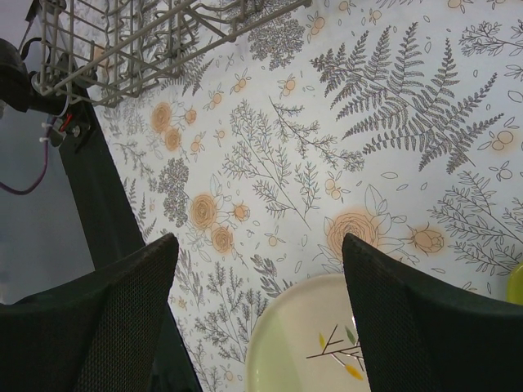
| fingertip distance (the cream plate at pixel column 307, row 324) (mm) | 156 |
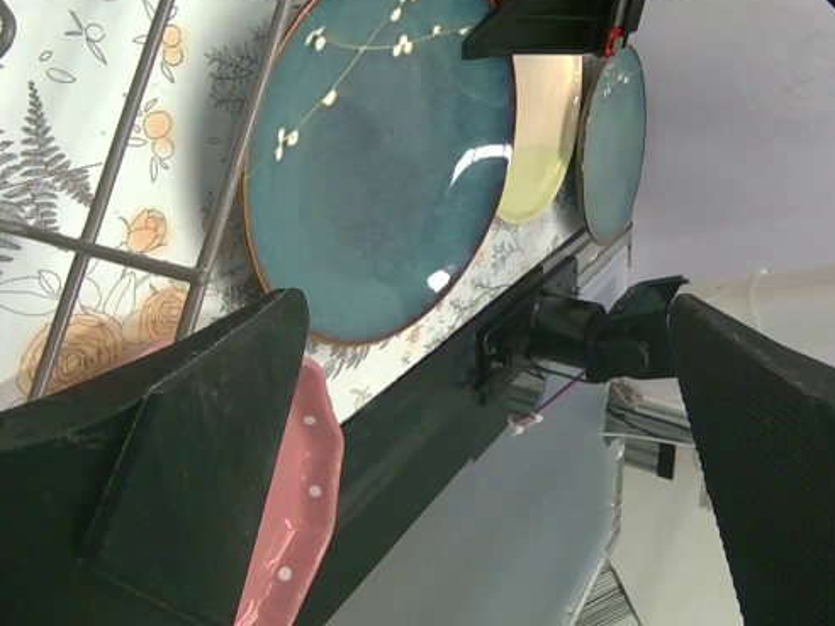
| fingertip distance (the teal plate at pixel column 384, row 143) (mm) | 240 |
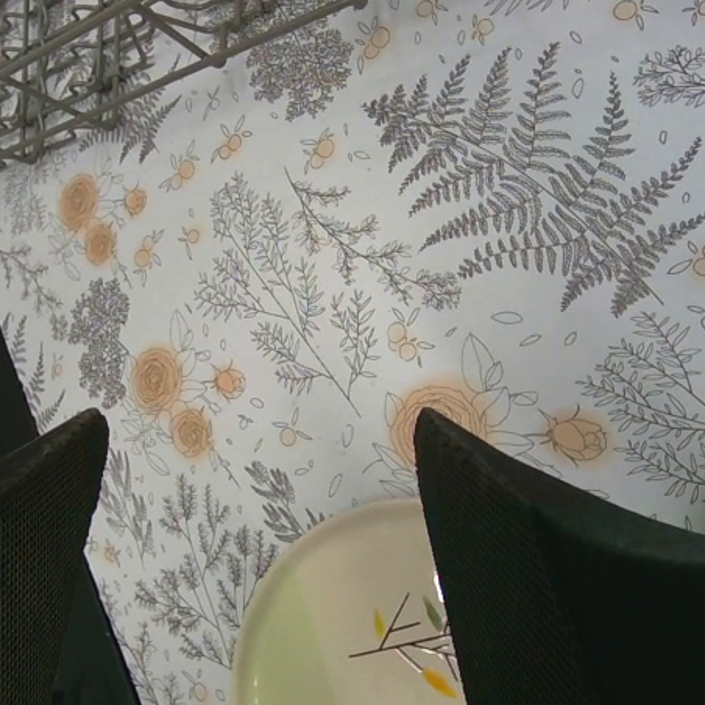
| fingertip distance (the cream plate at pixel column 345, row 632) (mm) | 174 |
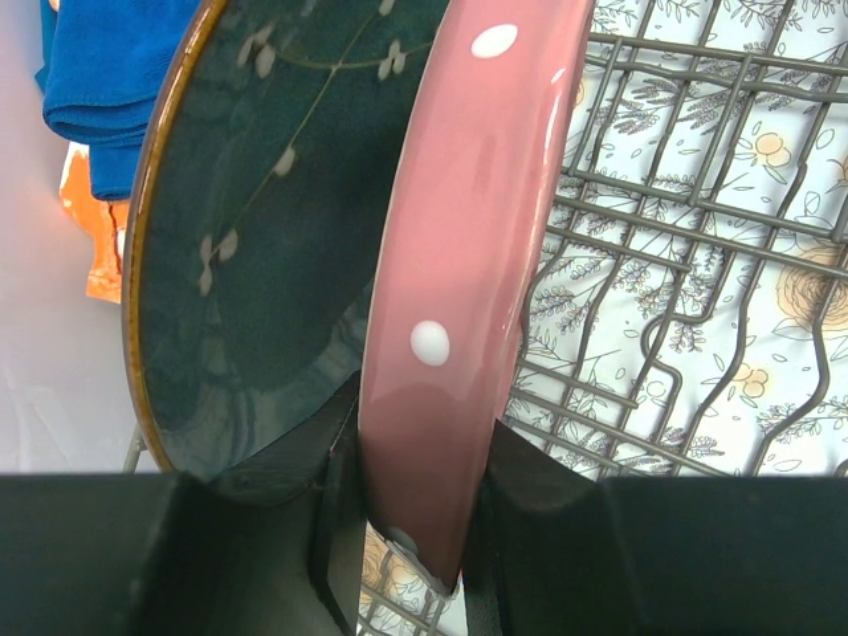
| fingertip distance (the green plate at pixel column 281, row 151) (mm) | 71 |
